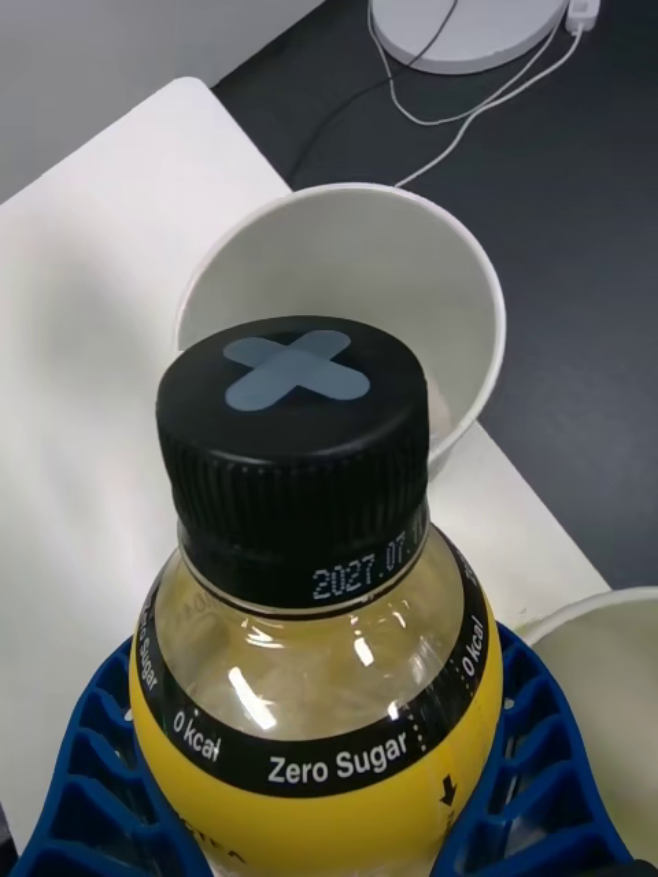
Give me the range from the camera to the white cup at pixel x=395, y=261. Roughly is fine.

About 41 cm

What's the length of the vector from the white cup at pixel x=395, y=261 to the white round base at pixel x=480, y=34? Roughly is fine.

About 154 cm

